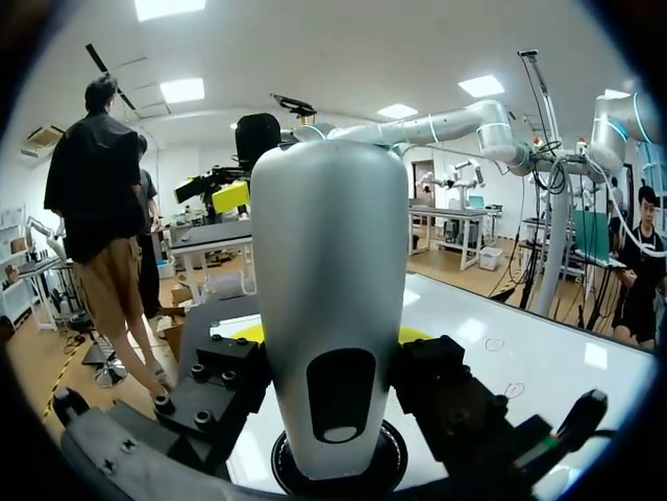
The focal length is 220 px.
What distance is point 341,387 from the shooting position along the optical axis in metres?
0.071

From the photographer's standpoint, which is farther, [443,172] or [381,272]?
[443,172]

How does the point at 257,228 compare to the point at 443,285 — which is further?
the point at 443,285

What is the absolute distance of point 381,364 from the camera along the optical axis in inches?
3.18

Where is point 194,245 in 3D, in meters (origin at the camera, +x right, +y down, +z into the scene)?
(-0.916, 0.007, 1.247)

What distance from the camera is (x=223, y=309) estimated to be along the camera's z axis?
0.467m

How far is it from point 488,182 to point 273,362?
580.3 cm

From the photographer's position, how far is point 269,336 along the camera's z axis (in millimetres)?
79

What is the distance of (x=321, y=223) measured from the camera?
6.8 cm

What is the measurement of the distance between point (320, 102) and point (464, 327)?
383.5 centimetres

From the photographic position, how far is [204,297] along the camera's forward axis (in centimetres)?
181.0

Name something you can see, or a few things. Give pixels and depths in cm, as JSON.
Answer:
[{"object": "probe", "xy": [331, 293], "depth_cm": 7.0}]

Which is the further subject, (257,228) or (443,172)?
(443,172)

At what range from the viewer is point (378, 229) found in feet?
0.233

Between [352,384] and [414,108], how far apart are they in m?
4.400

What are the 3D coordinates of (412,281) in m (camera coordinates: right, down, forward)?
(0.225, 0.105, 0.598)

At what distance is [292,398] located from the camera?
0.080 m

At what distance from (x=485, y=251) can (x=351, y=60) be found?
304.7cm
